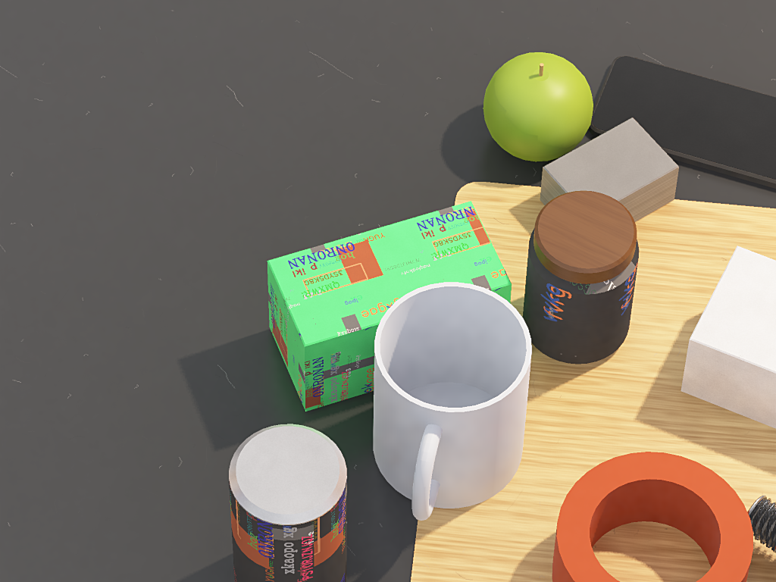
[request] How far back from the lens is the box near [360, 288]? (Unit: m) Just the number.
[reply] 1.85
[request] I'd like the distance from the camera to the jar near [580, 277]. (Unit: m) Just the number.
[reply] 1.83
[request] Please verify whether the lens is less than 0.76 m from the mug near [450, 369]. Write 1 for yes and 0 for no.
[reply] 0
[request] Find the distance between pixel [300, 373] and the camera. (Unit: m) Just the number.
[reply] 1.86
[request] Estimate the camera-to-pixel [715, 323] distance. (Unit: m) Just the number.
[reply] 1.86
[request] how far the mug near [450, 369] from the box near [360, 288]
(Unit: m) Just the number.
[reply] 0.08
